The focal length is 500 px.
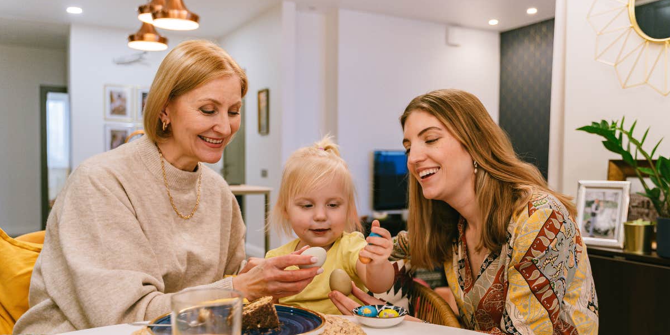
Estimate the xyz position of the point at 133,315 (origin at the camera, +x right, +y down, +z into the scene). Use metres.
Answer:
(-0.49, 0.36, 1.21)

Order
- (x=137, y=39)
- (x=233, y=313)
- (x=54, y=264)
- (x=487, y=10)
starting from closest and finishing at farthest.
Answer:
(x=233, y=313) → (x=54, y=264) → (x=137, y=39) → (x=487, y=10)

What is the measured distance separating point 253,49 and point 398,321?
20.7 ft

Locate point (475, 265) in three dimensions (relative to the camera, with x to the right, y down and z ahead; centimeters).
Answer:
(43, 30, 151)

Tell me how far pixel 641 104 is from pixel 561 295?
205 centimetres

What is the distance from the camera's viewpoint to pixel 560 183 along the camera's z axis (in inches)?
128

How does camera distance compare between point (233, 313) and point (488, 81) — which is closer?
point (233, 313)

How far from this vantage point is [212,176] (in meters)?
1.76

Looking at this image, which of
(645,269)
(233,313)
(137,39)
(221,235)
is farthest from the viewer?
(137,39)

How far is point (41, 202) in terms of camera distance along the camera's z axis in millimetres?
8701

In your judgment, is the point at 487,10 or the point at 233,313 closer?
the point at 233,313

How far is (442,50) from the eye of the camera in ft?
23.1

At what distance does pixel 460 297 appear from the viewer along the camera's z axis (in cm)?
151

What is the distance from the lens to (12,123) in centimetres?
870

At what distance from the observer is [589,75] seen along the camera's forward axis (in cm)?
308

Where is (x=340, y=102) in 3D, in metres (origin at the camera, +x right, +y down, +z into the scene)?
(0.07, -0.82, 6.28)

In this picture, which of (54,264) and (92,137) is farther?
(92,137)

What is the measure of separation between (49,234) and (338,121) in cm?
502

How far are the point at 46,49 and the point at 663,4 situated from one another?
9.33 metres

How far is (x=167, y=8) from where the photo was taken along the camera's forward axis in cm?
355

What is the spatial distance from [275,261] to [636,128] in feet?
8.28

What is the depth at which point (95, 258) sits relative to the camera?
128cm

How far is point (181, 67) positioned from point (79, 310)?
0.73 m
